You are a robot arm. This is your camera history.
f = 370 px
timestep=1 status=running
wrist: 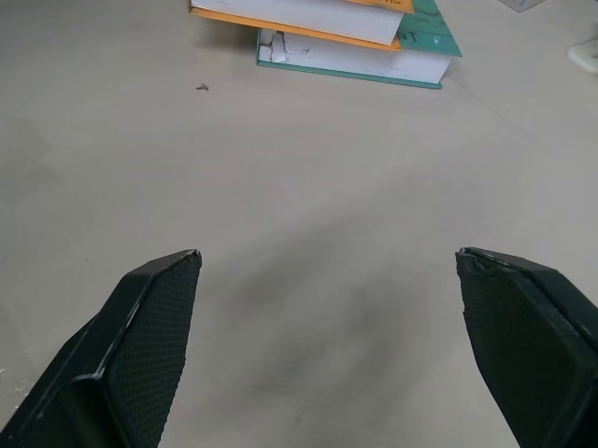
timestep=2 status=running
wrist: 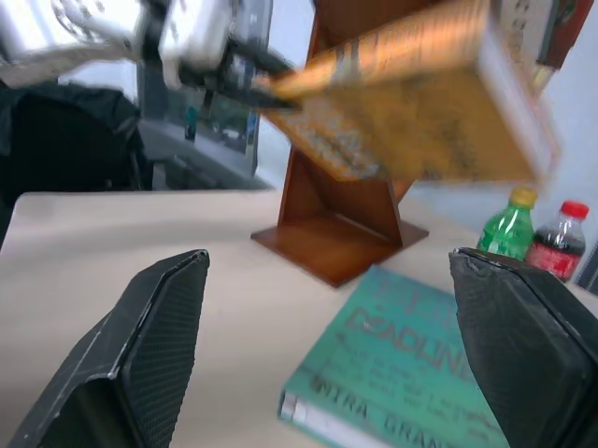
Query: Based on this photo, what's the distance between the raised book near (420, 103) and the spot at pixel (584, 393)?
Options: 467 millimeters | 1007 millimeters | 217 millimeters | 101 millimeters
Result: 217 millimeters
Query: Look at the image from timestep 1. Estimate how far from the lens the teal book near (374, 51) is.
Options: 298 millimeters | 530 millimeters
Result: 298 millimeters
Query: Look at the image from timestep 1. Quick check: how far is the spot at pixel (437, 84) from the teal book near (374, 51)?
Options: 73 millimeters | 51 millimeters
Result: 73 millimeters
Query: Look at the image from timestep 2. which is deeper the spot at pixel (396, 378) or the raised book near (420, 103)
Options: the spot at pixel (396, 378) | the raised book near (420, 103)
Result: the spot at pixel (396, 378)
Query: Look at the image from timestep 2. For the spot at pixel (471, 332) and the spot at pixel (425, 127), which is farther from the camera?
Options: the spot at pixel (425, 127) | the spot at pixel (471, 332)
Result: the spot at pixel (425, 127)
